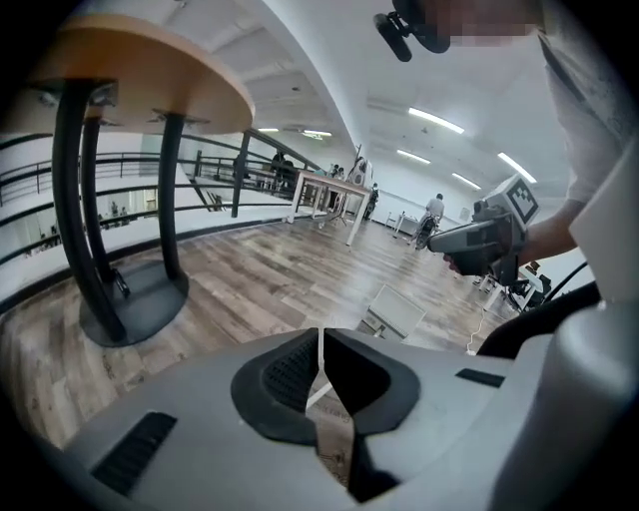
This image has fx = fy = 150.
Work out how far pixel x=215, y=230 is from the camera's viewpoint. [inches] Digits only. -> 45.4
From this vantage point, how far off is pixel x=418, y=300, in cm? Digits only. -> 113.6
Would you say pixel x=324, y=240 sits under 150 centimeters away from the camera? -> Nope.
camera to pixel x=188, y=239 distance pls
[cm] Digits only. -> 93.2
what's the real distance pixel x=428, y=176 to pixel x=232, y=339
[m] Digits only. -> 7.335
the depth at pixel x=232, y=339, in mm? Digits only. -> 462
